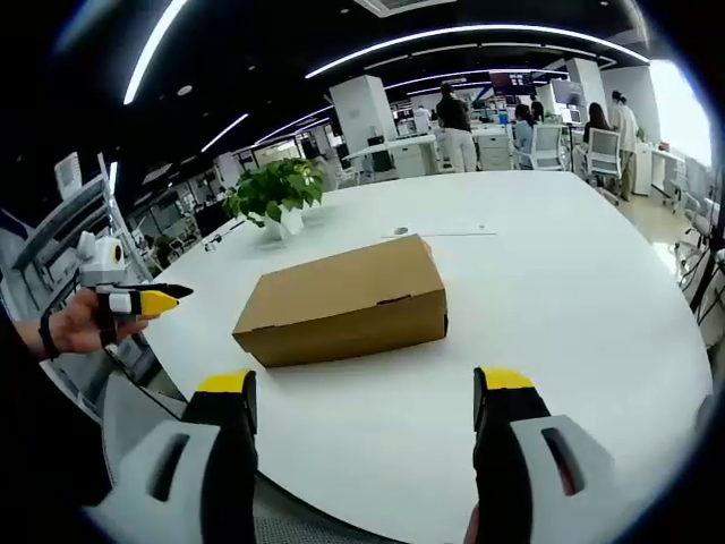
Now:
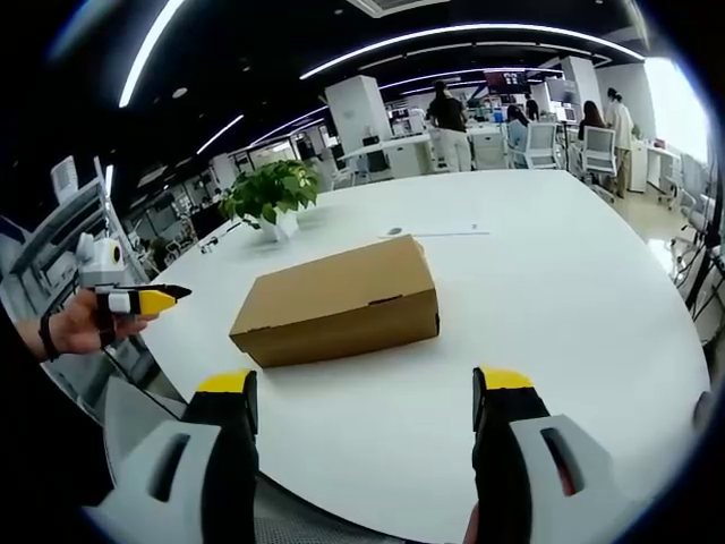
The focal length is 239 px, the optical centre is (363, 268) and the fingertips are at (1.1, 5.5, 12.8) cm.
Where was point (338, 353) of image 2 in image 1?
[342, 353]
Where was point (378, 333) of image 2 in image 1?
[385, 334]
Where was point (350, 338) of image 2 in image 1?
[356, 338]
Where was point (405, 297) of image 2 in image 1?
[413, 297]
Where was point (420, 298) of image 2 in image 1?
[429, 298]
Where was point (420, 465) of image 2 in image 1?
[425, 468]
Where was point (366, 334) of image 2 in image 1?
[372, 335]
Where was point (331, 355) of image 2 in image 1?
[335, 355]
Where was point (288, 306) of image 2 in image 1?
[293, 305]
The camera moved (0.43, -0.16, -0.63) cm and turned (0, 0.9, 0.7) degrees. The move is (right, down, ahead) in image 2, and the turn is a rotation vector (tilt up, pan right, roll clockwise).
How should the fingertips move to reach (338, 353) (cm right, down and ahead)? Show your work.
Same point in image 1: (342, 353)
Lens distortion: small
Corrected for the turn = (342, 353) rotated by (0, -0.9, -0.7) degrees = (339, 353)
Shift in x = 339 − 338 = 1 px, too small to triangulate
Estimated depth ≈ 33.0 cm
Right of the camera ≈ -3.6 cm
Down from the camera ≈ 12.3 cm
From the fingertips = (right, down, depth) − fingertips = (-3.6, 12.3, 33.0) − (1.1, 5.5, 12.8) = (-4.7, 6.8, 20.2) cm
Would closing now pinch that exact spot? no
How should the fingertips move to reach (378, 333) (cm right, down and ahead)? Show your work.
Same point in image 1: (385, 334)
Lens distortion: small
Corrected for the turn = (385, 334) rotated by (0, -0.9, -0.7) degrees = (382, 334)
Shift in x = 382 − 378 = 4 px, too small to triangulate
Estimated depth ≈ 30.8 cm
Right of the camera ≈ 2.1 cm
Down from the camera ≈ 8.7 cm
From the fingertips = (right, down, depth) − fingertips = (2.1, 8.7, 30.8) − (1.1, 5.5, 12.8) = (1.0, 3.2, 18.0) cm
Would closing now pinch that exact spot? no
